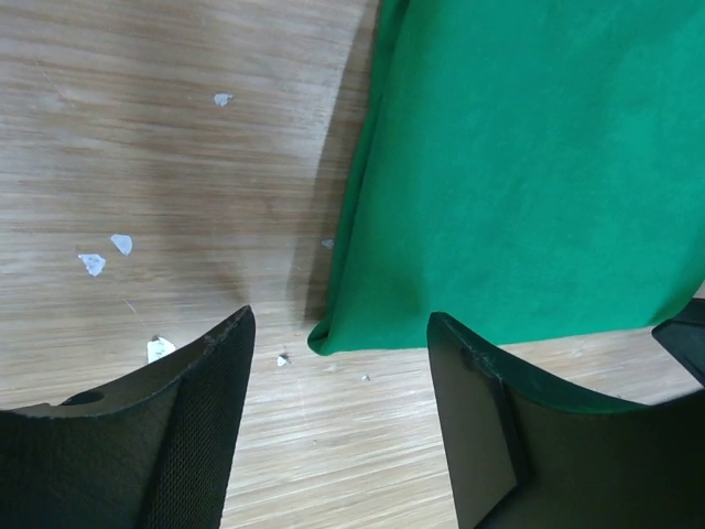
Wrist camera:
Prompt: How far back from the lens is the point at (196, 195)?
Response: 12.9 centimeters, roughly.

Prompt: Which of the point at (185, 467) and the point at (226, 169) is at the greater distance from the camera?
Response: The farther one is the point at (226, 169).

Prompt: If I'm looking through this camera, how far away is the point at (106, 292)?
Response: Approximately 13.3 centimeters.

Prompt: What distance separates the point at (675, 160) from the camera?
Response: It's about 18.8 centimeters away.

Prompt: Looking at this photo, what's the depth of the point at (685, 99)?
Response: About 17.4 centimeters from the camera.

Prompt: Camera distance of the point at (218, 122)?
Response: It's 12.1 centimeters away.

